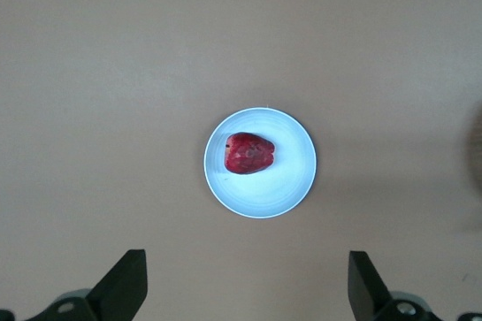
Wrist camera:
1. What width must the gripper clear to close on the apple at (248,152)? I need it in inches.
3.2 in.
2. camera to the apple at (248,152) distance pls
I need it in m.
0.565 m.
